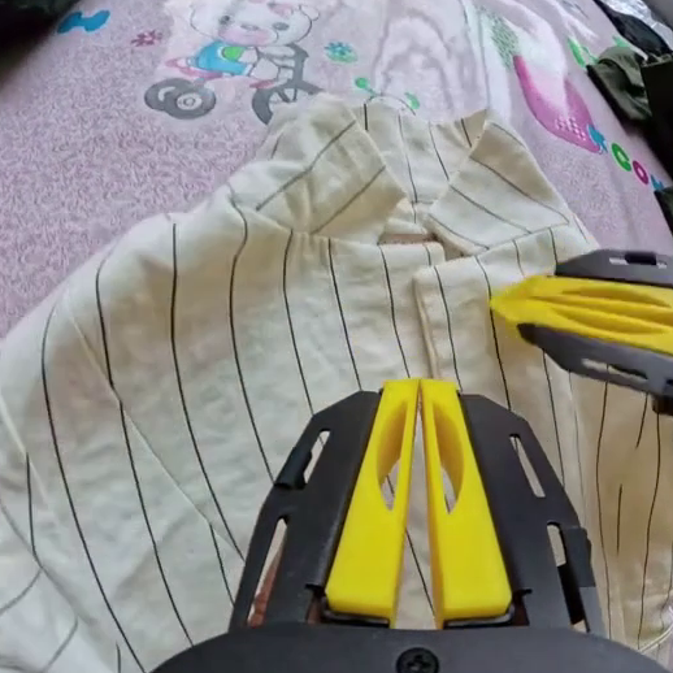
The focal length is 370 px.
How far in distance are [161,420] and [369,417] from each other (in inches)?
3.74

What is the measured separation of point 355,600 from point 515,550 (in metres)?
0.033

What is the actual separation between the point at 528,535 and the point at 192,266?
138mm

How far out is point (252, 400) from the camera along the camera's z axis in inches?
6.32

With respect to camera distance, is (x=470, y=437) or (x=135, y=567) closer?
(x=470, y=437)

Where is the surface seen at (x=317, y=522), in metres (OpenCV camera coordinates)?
(-0.005, 0.039, 0.072)

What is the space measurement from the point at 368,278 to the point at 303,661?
0.163 meters

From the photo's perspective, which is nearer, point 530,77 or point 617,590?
point 617,590

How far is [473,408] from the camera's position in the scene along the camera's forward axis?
0.324ft

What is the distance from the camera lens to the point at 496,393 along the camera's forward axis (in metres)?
0.184

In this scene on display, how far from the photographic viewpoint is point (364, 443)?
9.2 cm

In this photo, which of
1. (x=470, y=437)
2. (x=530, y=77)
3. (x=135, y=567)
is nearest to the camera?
(x=470, y=437)

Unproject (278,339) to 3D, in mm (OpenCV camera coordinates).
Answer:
(-26, 1, 167)

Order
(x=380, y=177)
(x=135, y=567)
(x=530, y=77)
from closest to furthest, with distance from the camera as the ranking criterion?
(x=135, y=567), (x=380, y=177), (x=530, y=77)

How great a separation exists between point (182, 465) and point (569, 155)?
0.368 m

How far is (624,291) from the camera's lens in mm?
119

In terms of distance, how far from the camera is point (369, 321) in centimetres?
18.2

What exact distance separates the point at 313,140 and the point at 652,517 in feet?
1.073

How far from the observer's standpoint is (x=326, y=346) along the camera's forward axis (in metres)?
0.174

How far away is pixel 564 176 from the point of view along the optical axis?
0.256 metres

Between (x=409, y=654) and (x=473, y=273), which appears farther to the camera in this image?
(x=473, y=273)

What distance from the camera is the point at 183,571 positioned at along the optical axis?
132mm

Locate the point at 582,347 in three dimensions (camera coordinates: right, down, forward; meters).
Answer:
(0.095, 0.002, 0.120)
